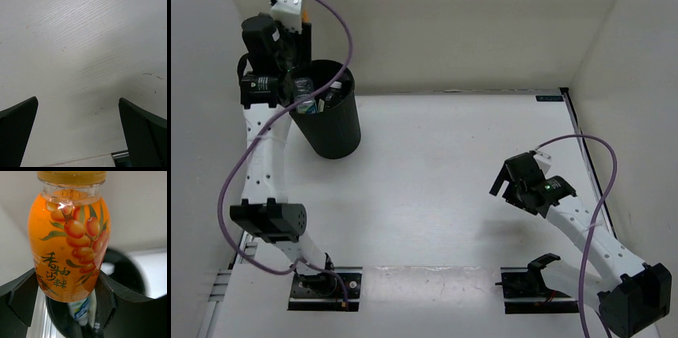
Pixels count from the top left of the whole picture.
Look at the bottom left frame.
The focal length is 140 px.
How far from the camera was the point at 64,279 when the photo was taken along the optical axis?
10.3 cm

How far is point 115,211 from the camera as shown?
466 mm

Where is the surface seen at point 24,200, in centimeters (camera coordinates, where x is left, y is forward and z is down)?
(18.8, 41.8, -17.1)

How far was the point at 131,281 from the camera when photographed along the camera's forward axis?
0.364 meters

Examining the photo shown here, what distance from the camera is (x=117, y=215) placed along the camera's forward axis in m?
0.483

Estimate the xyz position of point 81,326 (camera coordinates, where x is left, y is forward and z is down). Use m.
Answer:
(0.005, 0.417, 0.220)

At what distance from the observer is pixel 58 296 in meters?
0.119

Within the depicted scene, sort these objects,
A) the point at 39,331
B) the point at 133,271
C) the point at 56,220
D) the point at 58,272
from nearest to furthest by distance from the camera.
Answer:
the point at 56,220 → the point at 58,272 → the point at 133,271 → the point at 39,331

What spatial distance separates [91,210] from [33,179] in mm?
364

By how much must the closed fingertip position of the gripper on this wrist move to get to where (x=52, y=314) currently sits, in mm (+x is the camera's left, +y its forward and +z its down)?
(53, 160, 121)

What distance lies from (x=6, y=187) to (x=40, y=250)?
39.9 cm

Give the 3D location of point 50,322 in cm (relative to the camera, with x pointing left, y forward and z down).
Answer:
(14.0, 56.7, 28.9)

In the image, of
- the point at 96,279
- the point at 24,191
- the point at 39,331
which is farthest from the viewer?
the point at 39,331

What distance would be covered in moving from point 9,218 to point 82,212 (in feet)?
1.561

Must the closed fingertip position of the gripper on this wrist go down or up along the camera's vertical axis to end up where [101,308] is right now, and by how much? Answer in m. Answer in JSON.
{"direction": "down", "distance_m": 0.024}

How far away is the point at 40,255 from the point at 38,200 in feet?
0.116

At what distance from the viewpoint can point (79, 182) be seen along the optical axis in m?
0.070

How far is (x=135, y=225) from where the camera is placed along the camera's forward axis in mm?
523

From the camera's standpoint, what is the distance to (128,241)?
1.996 ft

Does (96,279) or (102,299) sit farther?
(96,279)

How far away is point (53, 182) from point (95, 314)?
41.2 cm

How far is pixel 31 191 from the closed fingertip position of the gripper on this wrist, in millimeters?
347

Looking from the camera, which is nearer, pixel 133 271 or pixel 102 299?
pixel 102 299

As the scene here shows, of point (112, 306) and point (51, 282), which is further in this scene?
point (51, 282)

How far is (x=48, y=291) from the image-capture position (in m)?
0.119

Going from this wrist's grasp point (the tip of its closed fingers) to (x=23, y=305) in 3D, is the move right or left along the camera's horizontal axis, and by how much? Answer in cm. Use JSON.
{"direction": "left", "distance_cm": 2.7}

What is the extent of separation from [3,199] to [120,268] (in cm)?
41.4
